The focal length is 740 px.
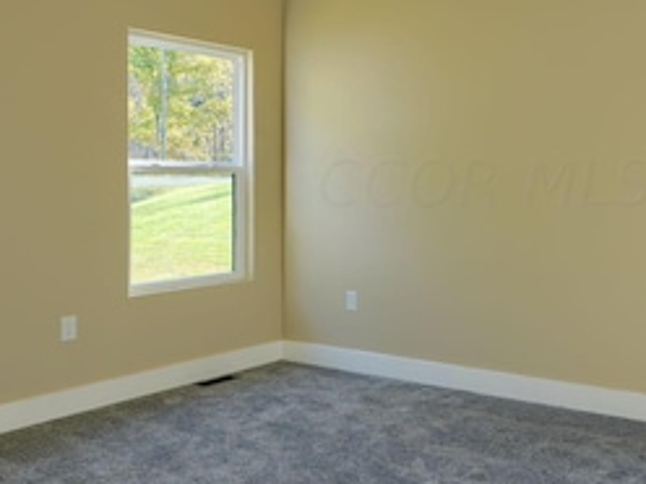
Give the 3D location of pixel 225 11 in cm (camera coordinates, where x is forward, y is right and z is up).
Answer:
(469, -56, 144)

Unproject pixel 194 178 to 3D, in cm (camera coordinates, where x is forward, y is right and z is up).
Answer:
(474, -73, 41)

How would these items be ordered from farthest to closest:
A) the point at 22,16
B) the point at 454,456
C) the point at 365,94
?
the point at 365,94 > the point at 22,16 > the point at 454,456

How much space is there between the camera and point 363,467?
3.19 meters

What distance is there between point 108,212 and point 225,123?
3.24ft

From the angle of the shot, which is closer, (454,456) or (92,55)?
(454,456)

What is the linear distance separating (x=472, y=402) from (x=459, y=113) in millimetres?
1617

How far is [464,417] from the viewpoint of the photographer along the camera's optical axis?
373 cm

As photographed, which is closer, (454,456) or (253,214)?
(454,456)

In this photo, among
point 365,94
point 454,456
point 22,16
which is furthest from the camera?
point 365,94

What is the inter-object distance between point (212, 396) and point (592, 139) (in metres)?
2.49

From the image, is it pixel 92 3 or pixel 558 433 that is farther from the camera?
pixel 92 3

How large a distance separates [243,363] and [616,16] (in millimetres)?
3106

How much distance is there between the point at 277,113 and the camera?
5.05 m

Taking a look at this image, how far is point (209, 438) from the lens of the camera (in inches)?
144

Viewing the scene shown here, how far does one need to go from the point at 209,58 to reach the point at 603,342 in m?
2.93

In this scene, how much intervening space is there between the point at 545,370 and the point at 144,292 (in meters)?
2.28

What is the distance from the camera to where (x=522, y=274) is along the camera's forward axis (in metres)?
3.94

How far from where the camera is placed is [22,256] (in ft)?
13.2

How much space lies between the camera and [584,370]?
3.70m

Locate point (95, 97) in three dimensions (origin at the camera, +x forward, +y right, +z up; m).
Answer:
(4.19, -1.14, 0.78)

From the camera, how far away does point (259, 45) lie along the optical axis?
192 inches

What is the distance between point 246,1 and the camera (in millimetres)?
4799
